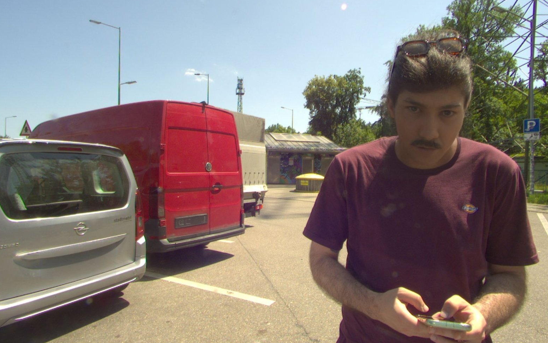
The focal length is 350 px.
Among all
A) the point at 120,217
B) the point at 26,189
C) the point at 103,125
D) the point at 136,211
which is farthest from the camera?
the point at 103,125

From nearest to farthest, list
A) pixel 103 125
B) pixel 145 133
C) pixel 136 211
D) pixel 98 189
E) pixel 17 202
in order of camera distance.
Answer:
pixel 17 202, pixel 136 211, pixel 98 189, pixel 145 133, pixel 103 125

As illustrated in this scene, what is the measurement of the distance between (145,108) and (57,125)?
292 cm

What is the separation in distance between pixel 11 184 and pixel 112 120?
2.80m

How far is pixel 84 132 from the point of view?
5.95 m

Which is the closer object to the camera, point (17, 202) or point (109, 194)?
point (17, 202)

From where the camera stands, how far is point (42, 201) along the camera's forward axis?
3088 millimetres

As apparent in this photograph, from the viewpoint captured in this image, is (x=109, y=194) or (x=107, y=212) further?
(x=109, y=194)

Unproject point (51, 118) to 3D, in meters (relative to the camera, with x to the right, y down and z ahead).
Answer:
(-4.65, -1.02, 6.68)

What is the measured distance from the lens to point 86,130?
5.92 metres

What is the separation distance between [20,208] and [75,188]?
456 mm

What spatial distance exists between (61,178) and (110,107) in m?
2.84

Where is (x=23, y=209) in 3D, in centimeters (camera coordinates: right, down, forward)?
(-229, 32, 292)

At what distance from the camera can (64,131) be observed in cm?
641

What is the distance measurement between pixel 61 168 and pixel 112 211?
646 millimetres

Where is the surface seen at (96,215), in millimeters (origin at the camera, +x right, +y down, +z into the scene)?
(-1870, 424, 3361)

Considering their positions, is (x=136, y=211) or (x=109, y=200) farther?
(x=136, y=211)

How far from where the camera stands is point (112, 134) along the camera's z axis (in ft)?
18.0

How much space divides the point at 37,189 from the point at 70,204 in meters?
0.29

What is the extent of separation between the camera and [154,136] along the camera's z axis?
489 centimetres

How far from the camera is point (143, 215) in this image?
3.91m

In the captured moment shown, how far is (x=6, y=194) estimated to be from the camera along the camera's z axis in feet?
9.02

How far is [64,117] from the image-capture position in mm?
6521
